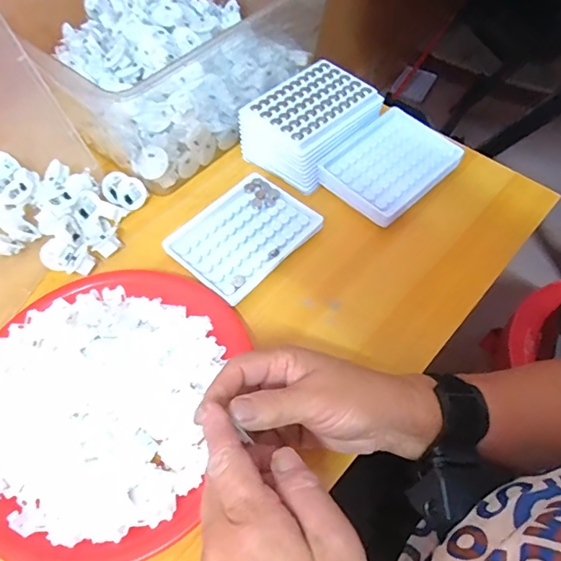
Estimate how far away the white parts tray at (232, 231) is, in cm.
45.3
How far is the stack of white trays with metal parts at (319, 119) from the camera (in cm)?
50.7
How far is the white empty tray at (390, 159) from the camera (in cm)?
49.1
